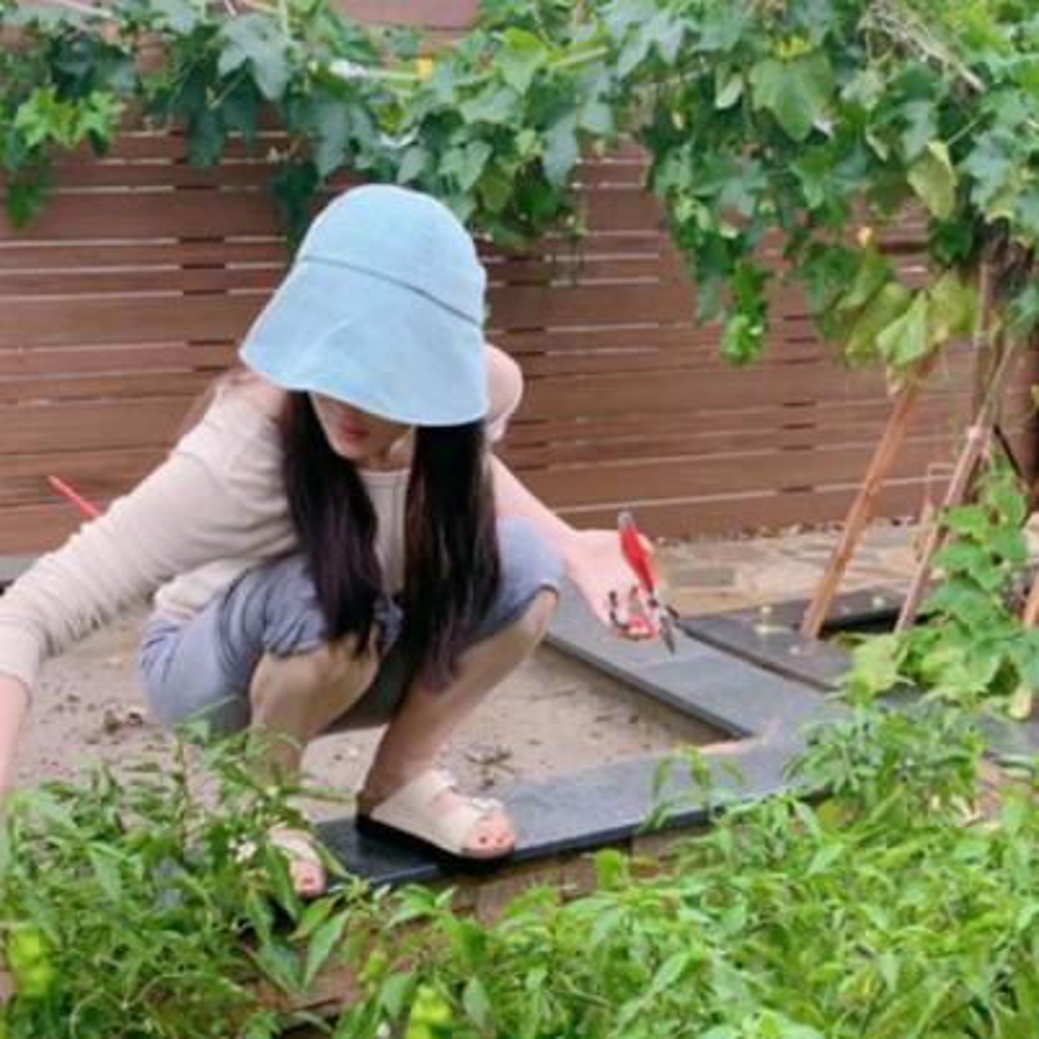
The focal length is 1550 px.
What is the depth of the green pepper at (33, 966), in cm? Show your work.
Opposite edges: (24, 924), (35, 999)
True size ≈ 6.0 cm
Size in pixels = √((35 − 24)² + (999 − 924)²) = 76 px
Depth = focal length × true size / size in pixels = 1550 × 6.0 / 76 = 122.4 cm
